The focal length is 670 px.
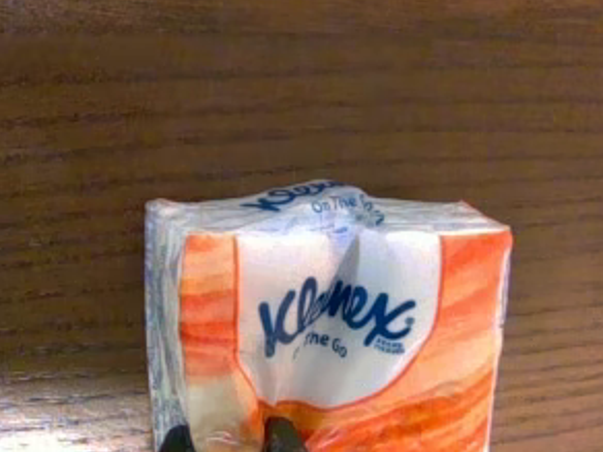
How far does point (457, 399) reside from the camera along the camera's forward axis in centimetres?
9.3

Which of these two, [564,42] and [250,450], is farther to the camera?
[564,42]

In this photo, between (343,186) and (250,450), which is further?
(343,186)

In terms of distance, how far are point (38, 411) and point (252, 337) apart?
0.04m

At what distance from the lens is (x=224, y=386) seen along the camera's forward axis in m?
0.08

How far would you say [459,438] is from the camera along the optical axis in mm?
95

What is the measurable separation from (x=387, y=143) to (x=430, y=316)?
0.121 ft

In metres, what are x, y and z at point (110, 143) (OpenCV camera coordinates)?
(-0.029, -0.012, 0.098)

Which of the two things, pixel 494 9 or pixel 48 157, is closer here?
pixel 48 157

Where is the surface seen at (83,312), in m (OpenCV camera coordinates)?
(-0.034, 0.014, 0.101)

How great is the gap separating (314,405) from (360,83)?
53mm

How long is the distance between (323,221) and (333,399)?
23 millimetres

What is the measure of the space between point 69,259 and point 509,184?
79 millimetres

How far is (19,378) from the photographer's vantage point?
0.325 ft

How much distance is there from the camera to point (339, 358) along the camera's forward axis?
0.09 metres

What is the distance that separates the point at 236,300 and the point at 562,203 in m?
0.08

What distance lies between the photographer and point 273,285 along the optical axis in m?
0.08

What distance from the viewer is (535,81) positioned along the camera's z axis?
0.12 m

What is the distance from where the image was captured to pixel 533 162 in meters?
0.13

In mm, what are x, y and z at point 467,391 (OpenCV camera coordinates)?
(22, 22, 93)

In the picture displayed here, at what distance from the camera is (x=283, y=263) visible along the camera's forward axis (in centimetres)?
8.2
